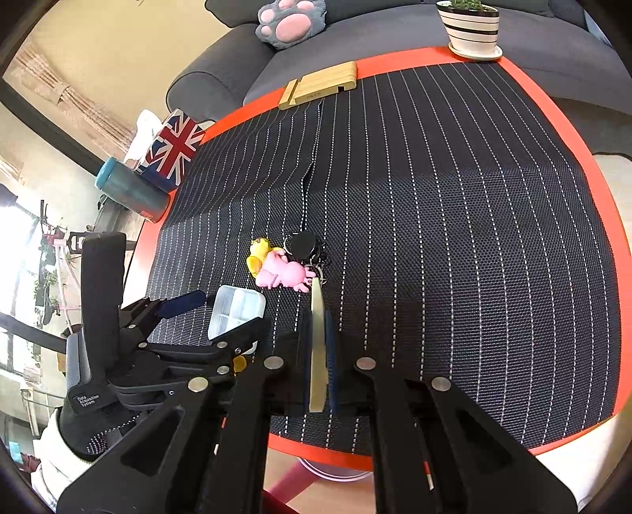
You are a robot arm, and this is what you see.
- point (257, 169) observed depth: 30 cm
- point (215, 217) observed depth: 28 cm
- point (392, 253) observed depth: 18 cm
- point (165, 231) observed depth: 35 cm
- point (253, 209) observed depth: 25 cm
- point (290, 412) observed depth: 7 cm
